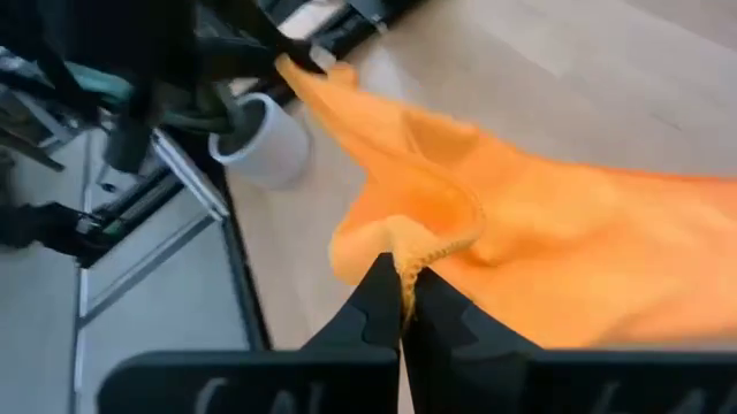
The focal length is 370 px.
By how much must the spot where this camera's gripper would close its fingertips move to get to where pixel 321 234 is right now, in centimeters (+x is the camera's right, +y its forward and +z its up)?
(-6.0, 29.9, -1.0)

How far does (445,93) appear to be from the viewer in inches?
16.15

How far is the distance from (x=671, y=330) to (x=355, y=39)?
1.519 ft

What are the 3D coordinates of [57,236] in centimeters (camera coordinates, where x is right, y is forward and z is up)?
(-44.3, 53.0, -4.1)

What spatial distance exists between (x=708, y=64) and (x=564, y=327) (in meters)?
0.242

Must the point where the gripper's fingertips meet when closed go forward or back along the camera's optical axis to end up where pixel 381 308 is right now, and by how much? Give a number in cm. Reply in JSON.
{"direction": "back", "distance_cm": 3.7}

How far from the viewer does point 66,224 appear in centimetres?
53.8

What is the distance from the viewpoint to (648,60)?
1.049ft

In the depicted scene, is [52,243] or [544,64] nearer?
[544,64]

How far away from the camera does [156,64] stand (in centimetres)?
18.9

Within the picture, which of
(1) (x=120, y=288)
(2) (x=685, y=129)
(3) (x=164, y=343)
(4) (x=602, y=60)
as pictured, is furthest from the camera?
(1) (x=120, y=288)

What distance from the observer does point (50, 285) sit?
2283mm

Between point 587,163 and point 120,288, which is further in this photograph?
point 120,288

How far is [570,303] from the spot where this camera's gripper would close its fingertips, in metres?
0.200

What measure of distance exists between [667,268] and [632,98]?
151 millimetres

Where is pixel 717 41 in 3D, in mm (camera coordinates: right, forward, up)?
(281, 299, 133)

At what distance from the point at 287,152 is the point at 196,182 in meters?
0.142

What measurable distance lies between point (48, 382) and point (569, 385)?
8.483ft

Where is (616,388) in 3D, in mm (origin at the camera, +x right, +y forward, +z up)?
(24, 36, -18)

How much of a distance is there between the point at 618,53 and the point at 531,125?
9.9 cm

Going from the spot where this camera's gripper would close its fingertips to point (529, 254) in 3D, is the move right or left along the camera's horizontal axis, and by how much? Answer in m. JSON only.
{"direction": "right", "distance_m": 0.112}

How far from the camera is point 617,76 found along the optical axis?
0.326 metres

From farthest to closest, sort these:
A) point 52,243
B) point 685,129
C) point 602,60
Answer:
point 52,243 → point 602,60 → point 685,129

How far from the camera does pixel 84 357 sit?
180.6 centimetres

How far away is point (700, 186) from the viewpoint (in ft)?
0.856

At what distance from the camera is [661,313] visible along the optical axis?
0.233m

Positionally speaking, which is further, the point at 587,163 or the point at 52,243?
the point at 52,243
